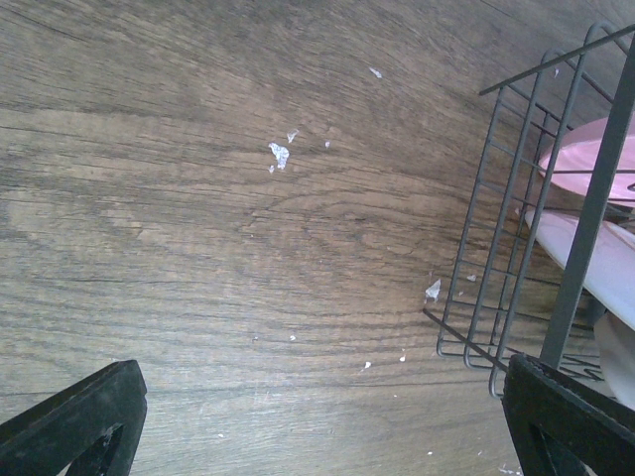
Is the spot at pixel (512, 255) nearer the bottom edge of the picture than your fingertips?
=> No.
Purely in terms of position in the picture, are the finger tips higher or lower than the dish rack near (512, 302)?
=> In the picture, the finger tips appear lower than the dish rack near (512, 302).
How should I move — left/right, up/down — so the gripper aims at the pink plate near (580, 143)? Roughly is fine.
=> About 172mm to the right and 23mm up.
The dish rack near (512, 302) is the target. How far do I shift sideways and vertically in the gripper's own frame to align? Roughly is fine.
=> You'd move 116mm to the right and 62mm down.
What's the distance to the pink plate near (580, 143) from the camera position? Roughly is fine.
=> Estimated at 256mm.
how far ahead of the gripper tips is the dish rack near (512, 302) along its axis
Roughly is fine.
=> Approximately 127mm.
